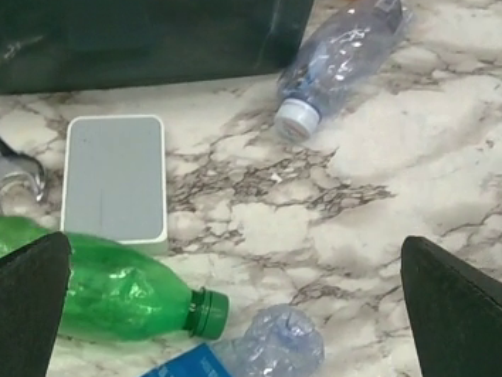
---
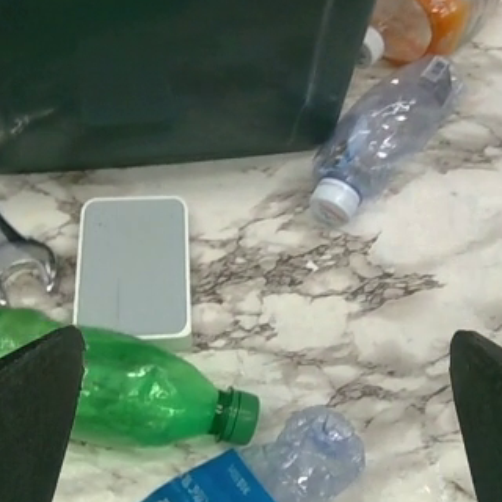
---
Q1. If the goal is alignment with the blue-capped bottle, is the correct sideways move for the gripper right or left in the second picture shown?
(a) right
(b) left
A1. a

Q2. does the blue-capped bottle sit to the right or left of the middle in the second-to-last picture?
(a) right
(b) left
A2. a

